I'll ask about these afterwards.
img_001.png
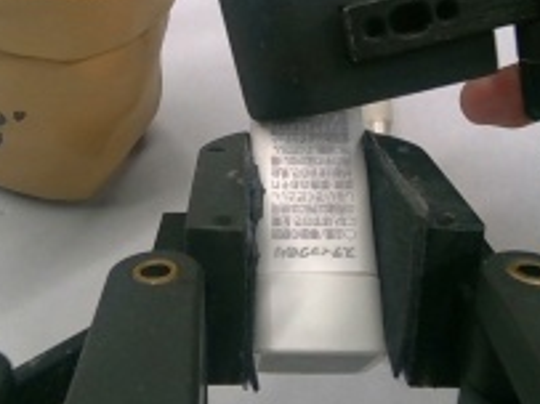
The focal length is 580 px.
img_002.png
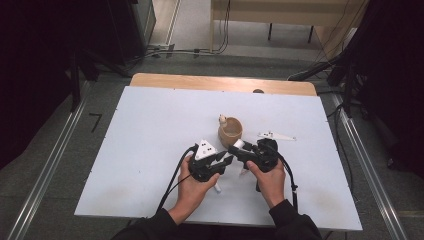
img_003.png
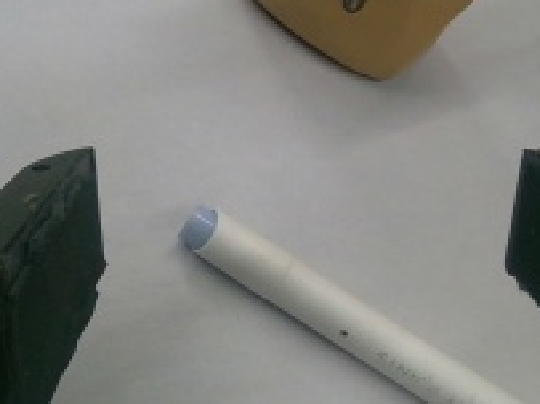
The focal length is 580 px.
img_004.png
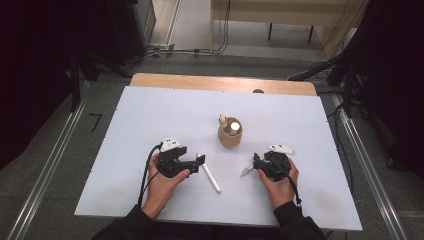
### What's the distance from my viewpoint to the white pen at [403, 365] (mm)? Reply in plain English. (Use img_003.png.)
The depth of the white pen at [403, 365] is 145 millimetres.

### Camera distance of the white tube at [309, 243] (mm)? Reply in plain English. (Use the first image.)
The image puts the white tube at [309, 243] at a depth of 88 millimetres.

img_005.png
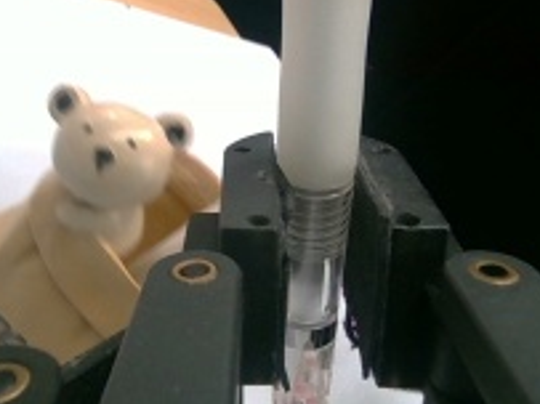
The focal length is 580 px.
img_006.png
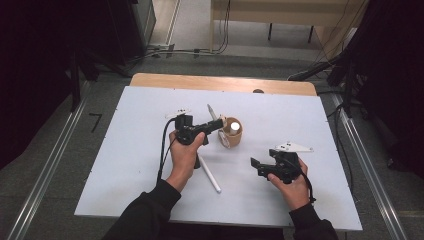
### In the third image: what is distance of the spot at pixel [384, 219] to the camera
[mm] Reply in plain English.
The image puts the spot at pixel [384, 219] at a depth of 179 millimetres.

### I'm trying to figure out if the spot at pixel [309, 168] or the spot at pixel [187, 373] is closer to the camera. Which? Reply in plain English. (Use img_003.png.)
Between the spot at pixel [309, 168] and the spot at pixel [187, 373], the one closer to the camera is the spot at pixel [187, 373].

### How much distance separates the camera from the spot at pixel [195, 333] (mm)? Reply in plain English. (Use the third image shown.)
The range from the camera to the spot at pixel [195, 333] is 140 millimetres.

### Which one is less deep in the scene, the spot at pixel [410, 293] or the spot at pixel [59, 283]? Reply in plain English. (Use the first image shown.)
Between the spot at pixel [410, 293] and the spot at pixel [59, 283], the one closer to the camera is the spot at pixel [410, 293].

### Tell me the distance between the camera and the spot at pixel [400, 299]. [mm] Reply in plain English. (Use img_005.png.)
In camera coordinates, the spot at pixel [400, 299] has a depth of 82 millimetres.

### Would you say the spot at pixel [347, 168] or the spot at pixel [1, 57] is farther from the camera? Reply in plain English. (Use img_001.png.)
Between the spot at pixel [347, 168] and the spot at pixel [1, 57], the object deeper in the scene is the spot at pixel [1, 57].

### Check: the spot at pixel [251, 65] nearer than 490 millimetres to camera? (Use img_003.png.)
Yes

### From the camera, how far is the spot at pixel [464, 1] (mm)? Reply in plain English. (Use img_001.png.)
The spot at pixel [464, 1] appears at a camera distance of 84 millimetres.

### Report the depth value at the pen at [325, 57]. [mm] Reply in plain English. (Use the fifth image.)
The pen at [325, 57] appears at a camera distance of 84 millimetres.

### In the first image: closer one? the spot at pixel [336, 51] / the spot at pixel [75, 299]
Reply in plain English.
Between the spot at pixel [336, 51] and the spot at pixel [75, 299], the one that comes first in depth is the spot at pixel [336, 51].

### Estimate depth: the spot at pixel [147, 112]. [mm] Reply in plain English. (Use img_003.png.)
The range from the camera to the spot at pixel [147, 112] is 171 millimetres.

